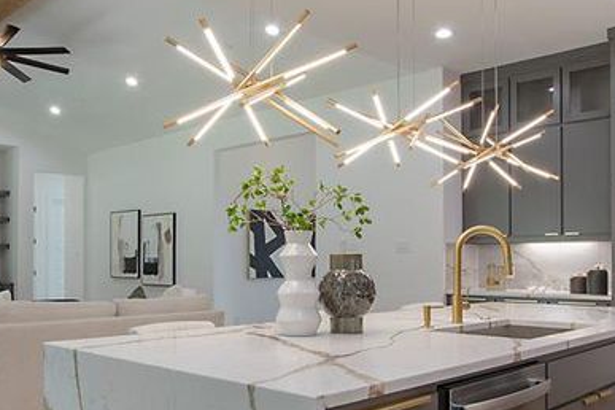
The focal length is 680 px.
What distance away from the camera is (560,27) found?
212 inches

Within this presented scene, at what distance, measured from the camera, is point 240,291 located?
862cm

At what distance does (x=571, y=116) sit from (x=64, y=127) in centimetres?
770

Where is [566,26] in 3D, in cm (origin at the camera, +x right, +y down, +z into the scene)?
(194, -133, 535)

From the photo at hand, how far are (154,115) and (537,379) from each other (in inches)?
307

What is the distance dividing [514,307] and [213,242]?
18.7ft

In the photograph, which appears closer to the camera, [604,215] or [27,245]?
[604,215]

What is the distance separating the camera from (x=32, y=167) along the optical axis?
10.7m

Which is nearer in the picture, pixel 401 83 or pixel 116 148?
pixel 401 83

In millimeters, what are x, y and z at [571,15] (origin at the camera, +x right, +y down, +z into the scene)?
(1880, -1344, 5098)

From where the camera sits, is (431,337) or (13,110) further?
(13,110)

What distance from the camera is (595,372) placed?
2448 millimetres

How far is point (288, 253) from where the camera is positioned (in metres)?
2.24

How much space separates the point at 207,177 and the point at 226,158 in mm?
385

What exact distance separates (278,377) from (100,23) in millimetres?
6193

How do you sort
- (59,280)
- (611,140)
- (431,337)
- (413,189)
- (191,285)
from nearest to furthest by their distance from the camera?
1. (431,337)
2. (611,140)
3. (413,189)
4. (191,285)
5. (59,280)

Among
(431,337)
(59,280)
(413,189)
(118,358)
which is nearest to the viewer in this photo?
(118,358)

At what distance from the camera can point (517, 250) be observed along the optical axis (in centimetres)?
634

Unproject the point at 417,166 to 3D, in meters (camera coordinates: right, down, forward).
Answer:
(1.02, -0.35, 6.52)

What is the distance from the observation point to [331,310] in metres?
2.36

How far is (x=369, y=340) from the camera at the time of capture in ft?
7.22

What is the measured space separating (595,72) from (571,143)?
24.8 inches

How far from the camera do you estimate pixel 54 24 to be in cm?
711
